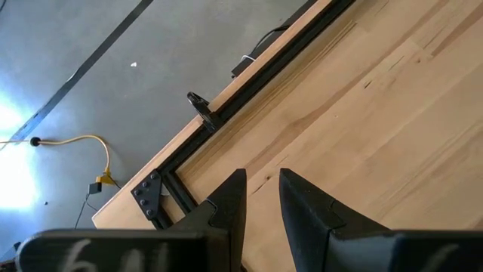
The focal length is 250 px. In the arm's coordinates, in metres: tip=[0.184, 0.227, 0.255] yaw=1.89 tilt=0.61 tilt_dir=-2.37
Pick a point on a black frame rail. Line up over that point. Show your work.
Black frame rail: pixel (163, 176)
Where the gripper would land: (304, 184)
Offset right in the picture ≈ -0.224 m
Offset up in the picture ≈ 0.014 m
Picture right, in the arm's axes = (cos(yaw), sin(yaw)) = (cos(1.89), sin(1.89)) = (-0.314, 0.949)
Picture up, in the arm's axes = (-sin(yaw), cos(yaw)) = (-0.949, -0.314)
Move = offset right × picture right + offset up × picture up = -0.224 × (-0.314, 0.949) + 0.014 × (-0.949, -0.314) = (0.057, -0.217) m
Target = tip + move = (0.184, 0.227) + (0.057, -0.217) = (0.241, 0.010) m
Distance to move = √(0.057² + (-0.217)²) = 0.224 m
Lined up before moving (within 0.02 m)? 0.224 ≥ 0.02, so no
